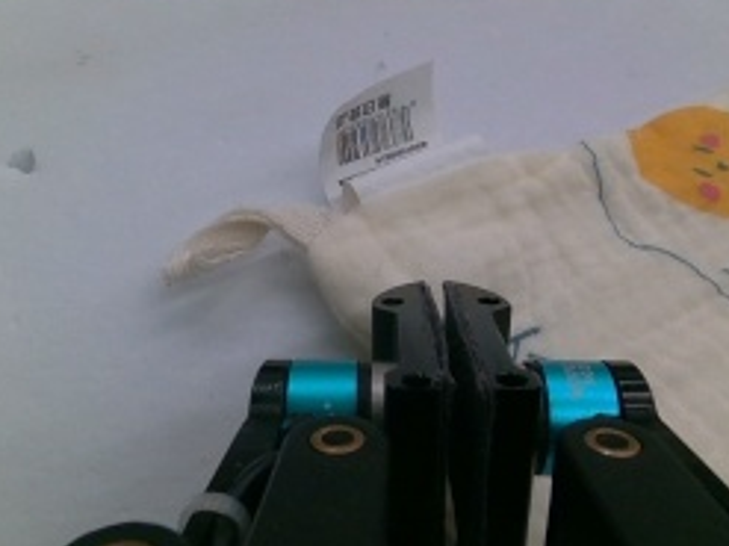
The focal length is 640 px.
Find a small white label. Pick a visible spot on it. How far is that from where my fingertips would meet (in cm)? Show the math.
Where the fingertips would meet: at (426, 352), depth ≈ 11.4 cm
Small white label: at (382, 128), depth ≈ 13.3 cm
Ahead = object depth - fingertip depth = 13.3 - 11.4 = 1.9 cm
Right of the fingertips ≈ -0.8 cm
Down from the fingertips ≈ -4.5 cm
Total distance = sqrt(ahead^2 + right^2 + down^2) = sqrt(1.9^2 + (-0.8)^2 + (-4.5)^2) = 4.9 cm
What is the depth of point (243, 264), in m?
0.129
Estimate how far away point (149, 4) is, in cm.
16.8
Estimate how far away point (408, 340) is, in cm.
8.5
